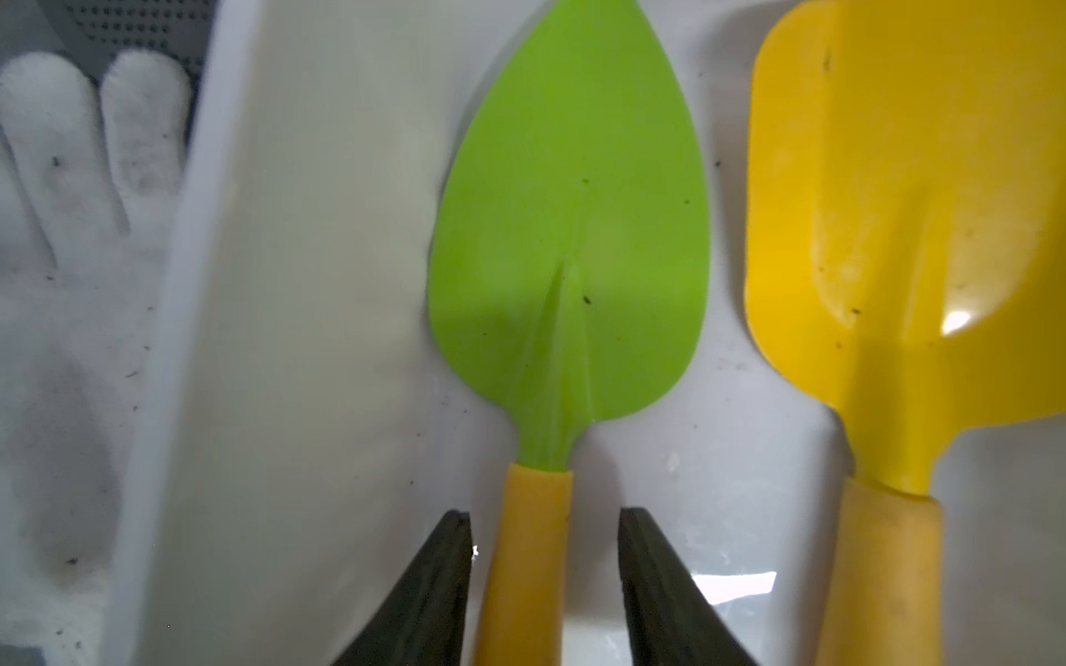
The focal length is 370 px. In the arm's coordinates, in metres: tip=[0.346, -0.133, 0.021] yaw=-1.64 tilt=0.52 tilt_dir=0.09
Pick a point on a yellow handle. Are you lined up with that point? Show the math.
Yellow handle: pixel (519, 627)
Spot straight below the gripper: (538, 532)
Offset right in the image ~ -0.003 m
Offset up in the image ~ -0.012 m
Image right, in the arm's axes = (cos(yaw), sin(yaw)) = (cos(-1.64), sin(-1.64)) = (-0.069, -0.998)
Image up, in the arm's axes = (-sin(yaw), cos(yaw)) = (0.998, -0.069)
Move = offset right * image right + offset up * image up = -0.003 * (-0.069, -0.998) + (-0.012) * (0.998, -0.069) = (-0.012, 0.004) m
Goal = tip + move = (0.346, -0.133) + (-0.012, 0.004) = (0.334, -0.129) m
Distance to move = sqrt((-0.012)**2 + 0.004**2) = 0.013 m
Lined up (within 0.02 m)? 0.013 < 0.02, so yes
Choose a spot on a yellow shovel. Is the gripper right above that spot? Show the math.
Yellow shovel: pixel (905, 297)
Spot straight below the gripper: (538, 532)
Offset right in the image ~ 0.085 m
Offset up in the image ~ 0.055 m
Image right, in the arm's axes = (cos(yaw), sin(yaw)) = (cos(-1.64), sin(-1.64)) = (-0.069, -0.998)
Image up, in the arm's axes = (-sin(yaw), cos(yaw)) = (0.998, -0.069)
Move = offset right * image right + offset up * image up = 0.085 * (-0.069, -0.998) + 0.055 * (0.998, -0.069) = (0.049, -0.089) m
Goal = tip + move = (0.346, -0.133) + (0.049, -0.089) = (0.395, -0.222) m
Distance to move = sqrt(0.049**2 + (-0.089)**2) = 0.102 m
Lined up (within 0.02 m)? 0.102 >= 0.02, so no
